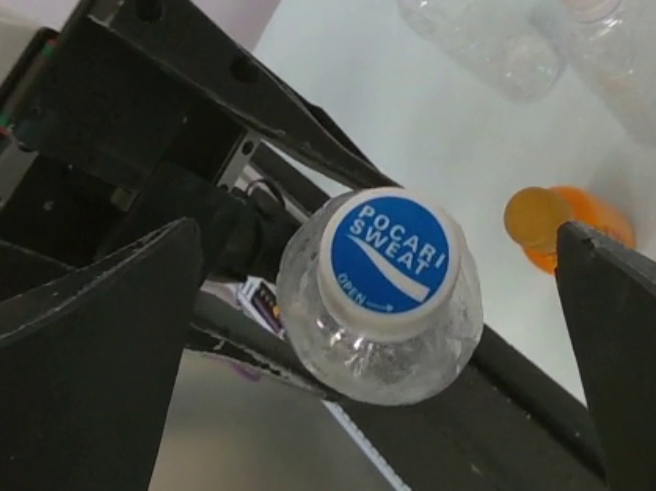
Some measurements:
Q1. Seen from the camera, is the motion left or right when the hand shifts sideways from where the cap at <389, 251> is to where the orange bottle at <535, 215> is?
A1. right

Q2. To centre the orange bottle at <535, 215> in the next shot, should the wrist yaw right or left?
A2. right

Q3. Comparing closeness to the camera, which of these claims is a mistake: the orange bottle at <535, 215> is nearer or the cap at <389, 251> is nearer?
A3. the orange bottle is nearer

